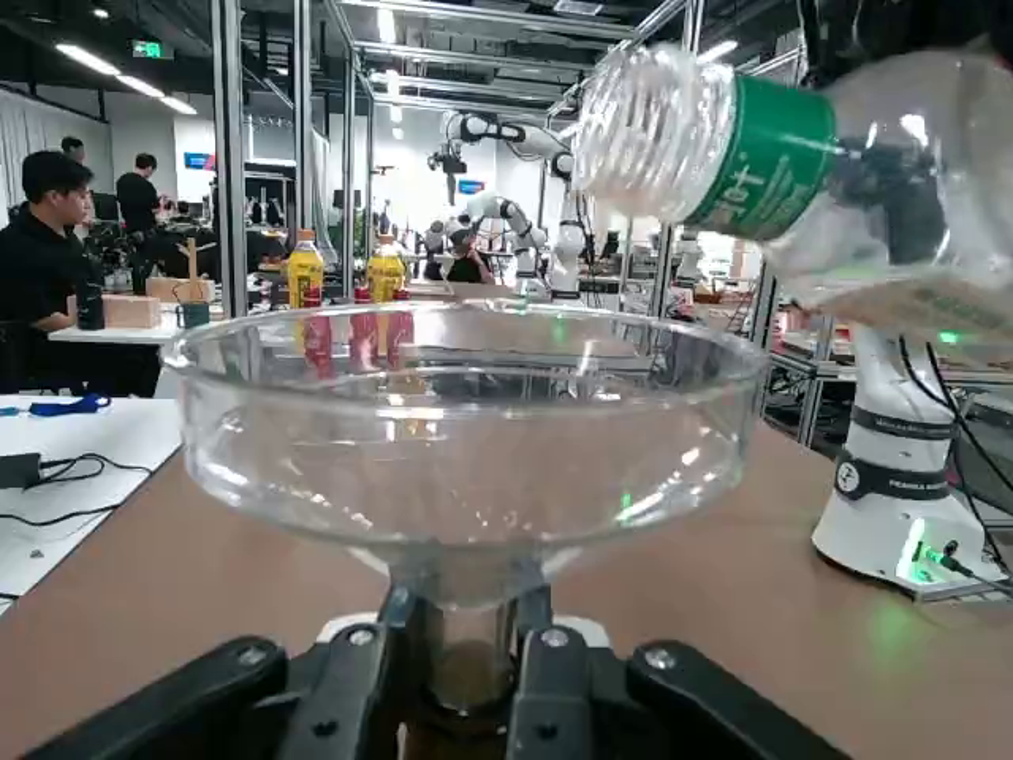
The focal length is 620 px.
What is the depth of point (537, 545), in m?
0.096
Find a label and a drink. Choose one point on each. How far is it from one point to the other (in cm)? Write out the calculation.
Label: pixel (782, 146), depth ≈ 19.6 cm
Drink: pixel (871, 181), depth ≈ 19.8 cm
Gap in the image plane ≈ 3.2 cm
Depth gap = 19.8 - 19.6 = 0.2 cm
Distance = √(gap in the image plane² + depth gap²) = √(3.2² + 0.2²) = 3.2 cm
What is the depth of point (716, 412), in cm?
10.0
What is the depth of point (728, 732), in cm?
8.4
